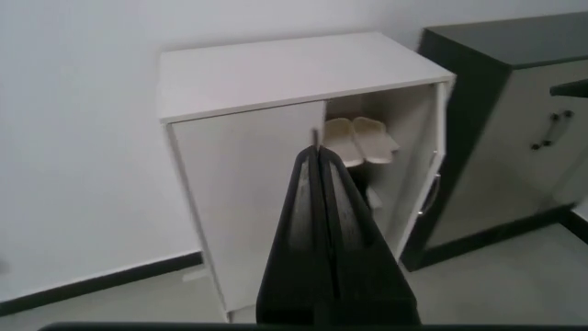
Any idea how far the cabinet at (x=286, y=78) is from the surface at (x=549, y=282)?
about 1246 mm

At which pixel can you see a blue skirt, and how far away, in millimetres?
I don't see the blue skirt anywhere in the frame.

